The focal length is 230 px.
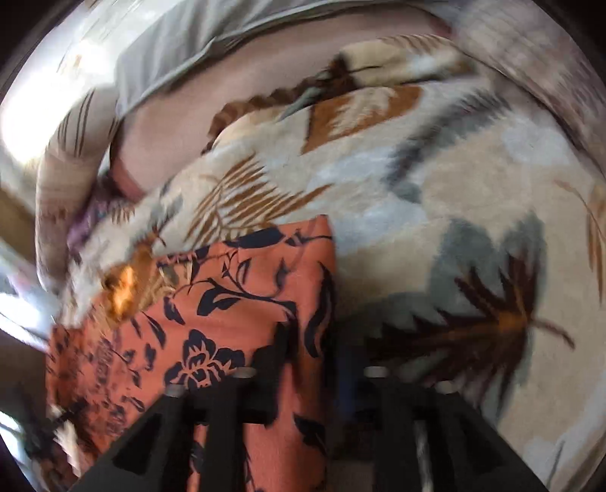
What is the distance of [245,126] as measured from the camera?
0.273m

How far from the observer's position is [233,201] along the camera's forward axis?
8.57 inches

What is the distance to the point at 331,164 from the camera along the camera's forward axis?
7.48 inches

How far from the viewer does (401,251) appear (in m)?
0.125

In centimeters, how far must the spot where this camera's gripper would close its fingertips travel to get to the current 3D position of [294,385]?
4.0

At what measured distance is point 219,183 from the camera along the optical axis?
0.811 ft

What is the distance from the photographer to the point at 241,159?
0.827 feet

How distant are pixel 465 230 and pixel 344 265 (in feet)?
0.255

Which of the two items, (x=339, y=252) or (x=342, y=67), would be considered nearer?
(x=339, y=252)

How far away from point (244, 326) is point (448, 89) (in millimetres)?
326

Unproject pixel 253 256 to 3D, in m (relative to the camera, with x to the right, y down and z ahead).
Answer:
(-0.036, -0.007, 0.151)

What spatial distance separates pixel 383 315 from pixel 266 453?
9.2 centimetres

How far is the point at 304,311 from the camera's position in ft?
0.365

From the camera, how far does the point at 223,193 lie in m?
0.233

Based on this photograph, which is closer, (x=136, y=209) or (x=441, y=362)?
(x=441, y=362)

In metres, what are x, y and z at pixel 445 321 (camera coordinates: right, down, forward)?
(0.069, 0.028, 0.099)

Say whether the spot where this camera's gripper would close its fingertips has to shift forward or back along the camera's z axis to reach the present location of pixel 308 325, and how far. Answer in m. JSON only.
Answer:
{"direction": "back", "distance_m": 0.024}

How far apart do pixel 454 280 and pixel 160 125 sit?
1.508ft

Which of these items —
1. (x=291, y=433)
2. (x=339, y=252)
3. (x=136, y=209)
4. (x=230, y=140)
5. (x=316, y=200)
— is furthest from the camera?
(x=136, y=209)

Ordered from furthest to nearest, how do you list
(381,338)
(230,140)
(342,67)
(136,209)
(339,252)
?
(136,209) → (230,140) → (342,67) → (339,252) → (381,338)

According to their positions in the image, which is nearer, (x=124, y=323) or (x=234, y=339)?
(x=234, y=339)

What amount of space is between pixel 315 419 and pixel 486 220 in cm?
14.3

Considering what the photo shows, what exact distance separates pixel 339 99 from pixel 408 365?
270mm

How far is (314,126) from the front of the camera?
224 millimetres

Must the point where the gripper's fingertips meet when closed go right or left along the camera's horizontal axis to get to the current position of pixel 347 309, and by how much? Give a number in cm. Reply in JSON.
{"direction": "right", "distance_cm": 2.1}

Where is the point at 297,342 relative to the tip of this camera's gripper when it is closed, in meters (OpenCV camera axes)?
(-0.006, -0.001, -0.024)

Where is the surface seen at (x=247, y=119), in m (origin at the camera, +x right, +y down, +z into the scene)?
(-0.083, -0.205, 0.269)
